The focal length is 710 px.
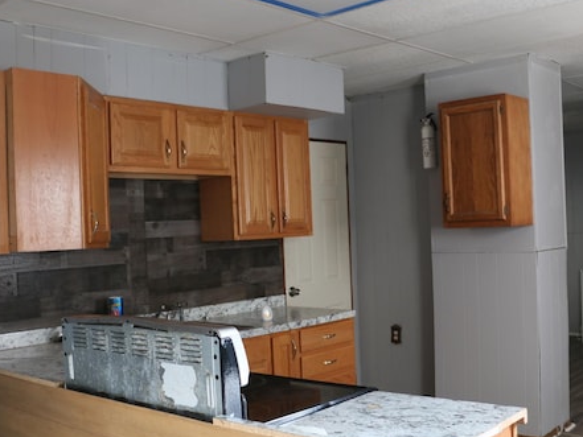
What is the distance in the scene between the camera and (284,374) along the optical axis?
4.06 m

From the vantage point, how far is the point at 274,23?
3.53 m

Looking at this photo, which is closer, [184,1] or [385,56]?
[184,1]

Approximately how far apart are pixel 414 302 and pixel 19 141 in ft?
10.3

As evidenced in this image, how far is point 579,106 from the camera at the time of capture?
6276mm

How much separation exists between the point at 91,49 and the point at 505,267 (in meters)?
2.74

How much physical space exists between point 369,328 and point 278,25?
2793 mm

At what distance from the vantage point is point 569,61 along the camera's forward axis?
14.8ft

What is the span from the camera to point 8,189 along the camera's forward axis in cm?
312

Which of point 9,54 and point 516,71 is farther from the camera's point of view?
point 516,71

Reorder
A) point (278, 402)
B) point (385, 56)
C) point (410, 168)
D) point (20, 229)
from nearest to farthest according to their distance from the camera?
point (278, 402) < point (20, 229) < point (385, 56) < point (410, 168)

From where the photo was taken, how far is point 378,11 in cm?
338

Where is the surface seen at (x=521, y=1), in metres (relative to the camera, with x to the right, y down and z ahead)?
(1.07, -1.01, 3.29)

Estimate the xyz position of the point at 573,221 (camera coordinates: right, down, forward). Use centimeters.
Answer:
(329, 3, 818)

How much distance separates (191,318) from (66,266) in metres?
0.86

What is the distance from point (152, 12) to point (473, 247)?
2.50 meters

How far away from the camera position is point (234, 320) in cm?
439

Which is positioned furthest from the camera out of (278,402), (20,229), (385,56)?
(385,56)

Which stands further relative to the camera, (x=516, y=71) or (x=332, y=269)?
(x=332, y=269)

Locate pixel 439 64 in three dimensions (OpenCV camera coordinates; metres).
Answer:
(0.95, -0.99, 4.54)

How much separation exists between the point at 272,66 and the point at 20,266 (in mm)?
1744

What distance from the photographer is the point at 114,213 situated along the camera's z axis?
4.04m

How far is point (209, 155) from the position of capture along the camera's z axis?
4150 millimetres
